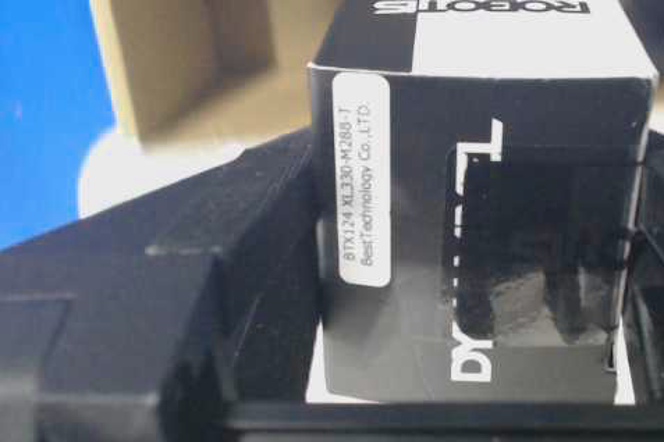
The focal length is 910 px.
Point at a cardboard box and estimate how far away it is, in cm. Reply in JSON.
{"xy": [483, 93], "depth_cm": 11.6}
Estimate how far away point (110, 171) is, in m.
0.343
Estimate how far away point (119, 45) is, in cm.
26.7
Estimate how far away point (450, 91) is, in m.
0.115
